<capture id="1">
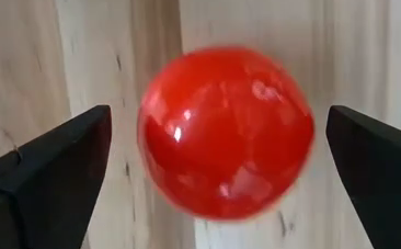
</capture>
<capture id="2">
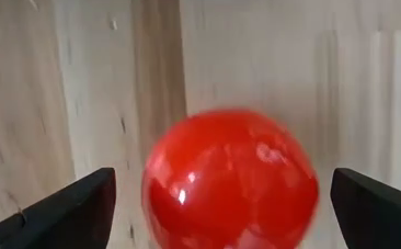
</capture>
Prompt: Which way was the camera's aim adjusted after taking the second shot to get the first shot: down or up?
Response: down

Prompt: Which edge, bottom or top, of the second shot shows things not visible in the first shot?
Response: top

